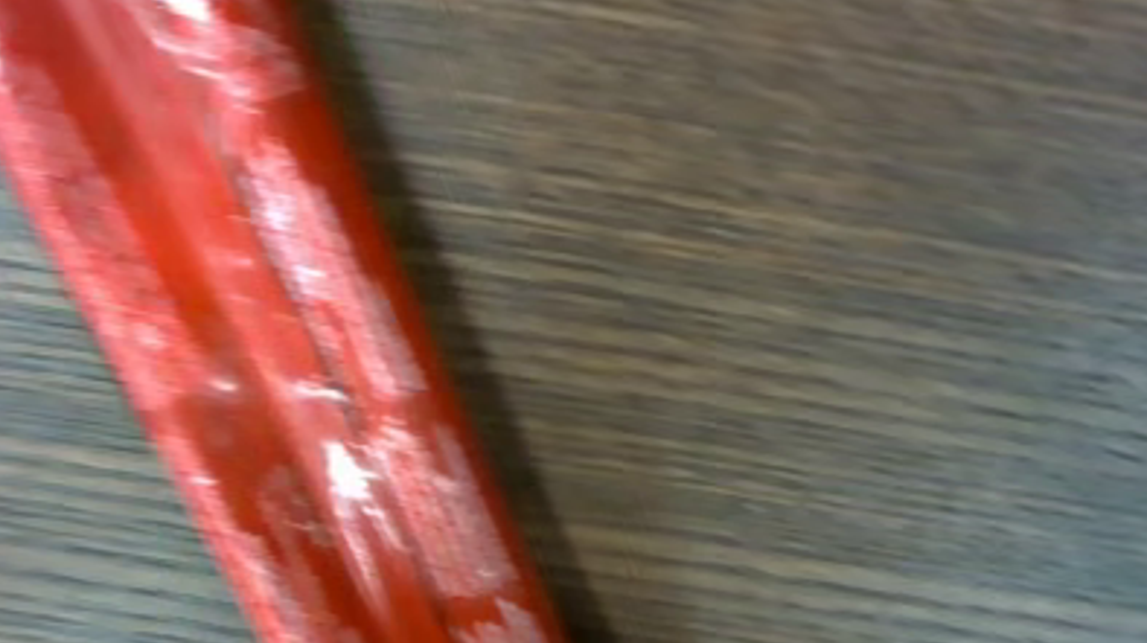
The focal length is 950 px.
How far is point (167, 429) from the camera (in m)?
0.088
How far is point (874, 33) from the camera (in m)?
0.082
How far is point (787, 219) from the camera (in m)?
0.087
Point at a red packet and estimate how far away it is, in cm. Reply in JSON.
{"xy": [112, 30], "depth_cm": 7.9}
